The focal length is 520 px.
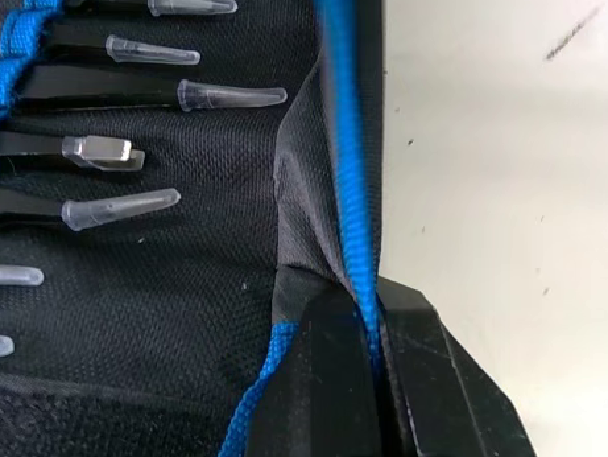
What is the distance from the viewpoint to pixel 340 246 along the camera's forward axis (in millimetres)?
87

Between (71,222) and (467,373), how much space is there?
90 mm

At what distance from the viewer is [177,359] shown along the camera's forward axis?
9.9cm

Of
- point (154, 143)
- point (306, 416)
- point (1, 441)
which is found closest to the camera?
point (306, 416)

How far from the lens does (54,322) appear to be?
104 mm

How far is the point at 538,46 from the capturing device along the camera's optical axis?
6.03 inches

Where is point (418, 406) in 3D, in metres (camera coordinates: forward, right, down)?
(0.061, 0.014, 0.021)

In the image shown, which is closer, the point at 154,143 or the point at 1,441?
the point at 1,441

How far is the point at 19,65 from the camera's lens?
5.39 inches

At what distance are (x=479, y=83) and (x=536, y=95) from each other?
1.6 cm

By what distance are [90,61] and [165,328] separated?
7.9cm

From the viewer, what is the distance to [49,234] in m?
0.116

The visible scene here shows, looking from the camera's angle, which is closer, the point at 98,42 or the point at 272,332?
the point at 272,332

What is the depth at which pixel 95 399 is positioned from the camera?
0.094 metres

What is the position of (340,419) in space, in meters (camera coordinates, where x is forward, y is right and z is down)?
(0.059, 0.004, 0.022)

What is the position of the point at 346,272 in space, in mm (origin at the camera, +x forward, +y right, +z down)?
(82, 7, 7)

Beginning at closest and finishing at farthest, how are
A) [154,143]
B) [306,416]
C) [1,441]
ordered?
[306,416] < [1,441] < [154,143]

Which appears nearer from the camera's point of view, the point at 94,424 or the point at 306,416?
the point at 306,416

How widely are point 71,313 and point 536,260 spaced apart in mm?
110

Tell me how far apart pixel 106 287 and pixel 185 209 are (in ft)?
0.078

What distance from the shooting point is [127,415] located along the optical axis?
0.092 meters

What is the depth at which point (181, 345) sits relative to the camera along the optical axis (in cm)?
10.0
